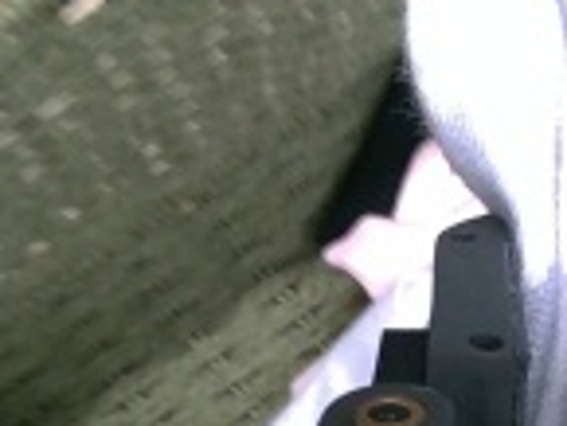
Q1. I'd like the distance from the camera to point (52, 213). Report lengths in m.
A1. Roughly 0.248 m from the viewpoint.

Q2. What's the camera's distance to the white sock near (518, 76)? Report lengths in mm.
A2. 106 mm from the camera.

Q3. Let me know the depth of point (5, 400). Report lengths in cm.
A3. Its depth is about 27.2 cm.

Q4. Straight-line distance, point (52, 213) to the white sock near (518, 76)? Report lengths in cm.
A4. Straight line: 16.9 cm.

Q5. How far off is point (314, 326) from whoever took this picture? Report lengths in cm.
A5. Close to 27.1 cm.

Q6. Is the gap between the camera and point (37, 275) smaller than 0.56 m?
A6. yes

